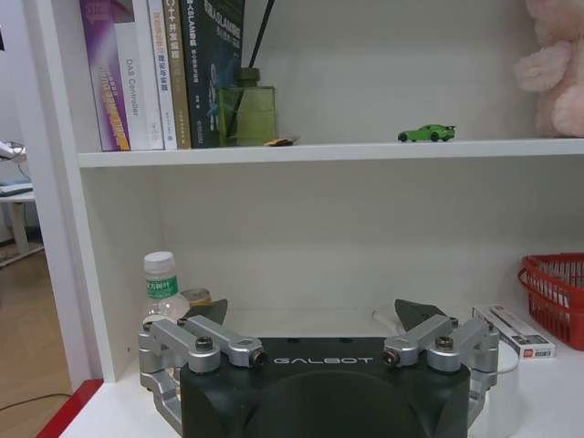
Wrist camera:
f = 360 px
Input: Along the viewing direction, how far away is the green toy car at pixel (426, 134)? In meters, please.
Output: 0.521 m, roughly.
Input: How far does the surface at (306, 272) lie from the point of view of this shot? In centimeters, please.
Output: Roughly 74.9 cm.
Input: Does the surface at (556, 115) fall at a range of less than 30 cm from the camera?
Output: no
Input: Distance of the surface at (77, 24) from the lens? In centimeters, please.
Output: Approximately 47.2 cm.
